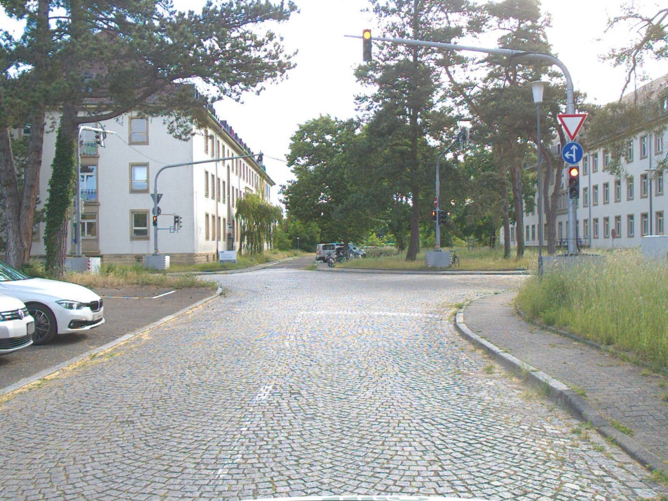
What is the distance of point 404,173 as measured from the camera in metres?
45.4

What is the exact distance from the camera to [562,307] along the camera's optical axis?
1204 centimetres

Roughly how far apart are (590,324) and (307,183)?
162ft

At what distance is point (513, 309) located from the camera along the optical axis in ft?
50.7

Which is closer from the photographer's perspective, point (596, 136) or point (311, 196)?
point (596, 136)

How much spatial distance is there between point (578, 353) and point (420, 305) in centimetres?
879

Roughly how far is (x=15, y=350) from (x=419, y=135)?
41.3 meters

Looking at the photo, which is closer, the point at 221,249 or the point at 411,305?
the point at 411,305

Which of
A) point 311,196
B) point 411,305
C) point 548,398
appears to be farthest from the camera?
point 311,196

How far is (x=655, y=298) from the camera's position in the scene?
31.6 ft

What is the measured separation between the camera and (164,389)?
759 centimetres

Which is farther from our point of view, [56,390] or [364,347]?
[364,347]

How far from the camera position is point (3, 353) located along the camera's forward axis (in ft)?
29.1

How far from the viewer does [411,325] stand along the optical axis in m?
13.6

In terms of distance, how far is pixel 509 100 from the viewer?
36401mm

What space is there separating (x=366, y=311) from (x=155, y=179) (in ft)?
129

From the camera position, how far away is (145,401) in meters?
6.97

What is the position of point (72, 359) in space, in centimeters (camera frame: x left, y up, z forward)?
(391, -155, 1012)

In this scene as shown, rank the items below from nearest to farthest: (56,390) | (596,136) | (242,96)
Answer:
(56,390) → (596,136) → (242,96)

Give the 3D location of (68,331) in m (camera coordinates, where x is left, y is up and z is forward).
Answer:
(4.36, -1.27, 11.12)

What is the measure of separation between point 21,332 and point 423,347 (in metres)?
5.74

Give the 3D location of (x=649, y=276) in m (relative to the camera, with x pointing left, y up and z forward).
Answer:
(-4.89, -0.38, 10.40)

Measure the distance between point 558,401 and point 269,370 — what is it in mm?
3533
